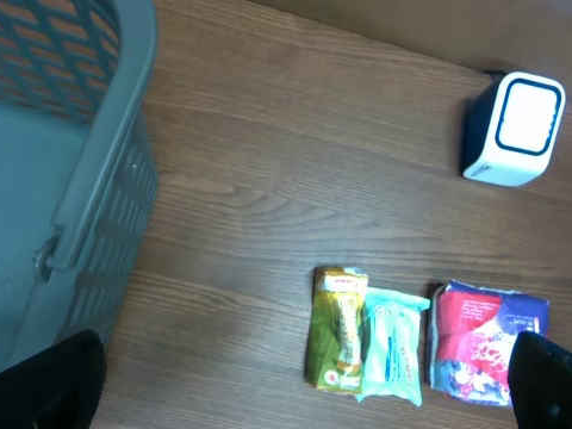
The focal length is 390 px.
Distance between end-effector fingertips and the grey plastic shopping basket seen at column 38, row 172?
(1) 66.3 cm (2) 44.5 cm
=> (2)
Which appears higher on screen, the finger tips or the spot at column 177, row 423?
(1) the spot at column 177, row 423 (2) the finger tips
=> (2)
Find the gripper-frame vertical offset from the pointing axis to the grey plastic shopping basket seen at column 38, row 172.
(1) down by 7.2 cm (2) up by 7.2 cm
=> (1)
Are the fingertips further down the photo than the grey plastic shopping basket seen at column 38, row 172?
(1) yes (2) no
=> (1)
